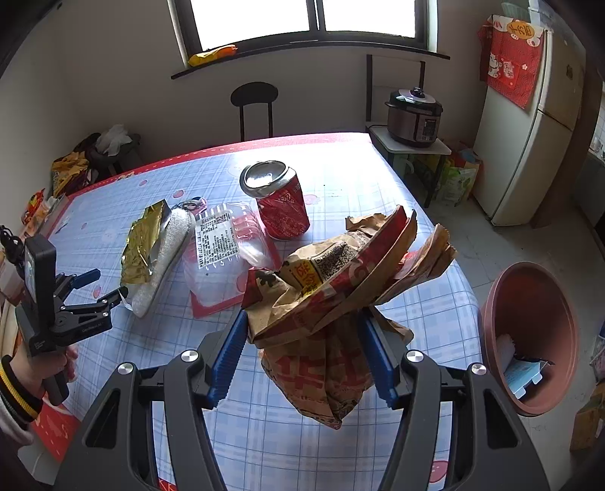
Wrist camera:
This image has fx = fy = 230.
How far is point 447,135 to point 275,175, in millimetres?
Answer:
1628 mm.
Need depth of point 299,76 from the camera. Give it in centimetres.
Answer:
97 cm.
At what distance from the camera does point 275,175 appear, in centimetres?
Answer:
23 cm.
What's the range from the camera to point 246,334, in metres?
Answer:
0.11 m.
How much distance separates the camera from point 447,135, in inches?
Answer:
49 in.
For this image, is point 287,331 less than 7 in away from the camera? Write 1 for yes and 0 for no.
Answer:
1
